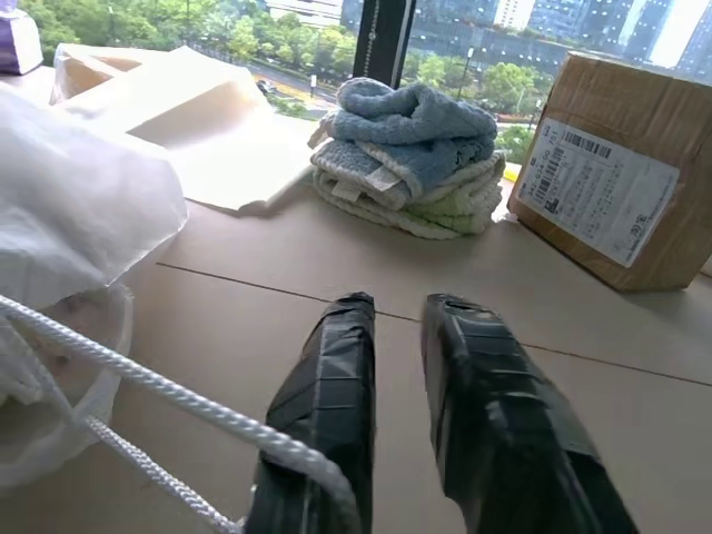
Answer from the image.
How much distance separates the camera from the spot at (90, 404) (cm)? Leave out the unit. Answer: 13.6
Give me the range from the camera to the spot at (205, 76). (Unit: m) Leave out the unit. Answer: 0.414
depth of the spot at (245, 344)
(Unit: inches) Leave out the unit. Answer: 7.7
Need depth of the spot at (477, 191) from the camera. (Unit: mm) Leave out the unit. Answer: 331
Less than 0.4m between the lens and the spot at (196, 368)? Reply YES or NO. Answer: YES
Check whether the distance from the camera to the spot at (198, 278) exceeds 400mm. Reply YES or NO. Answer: NO
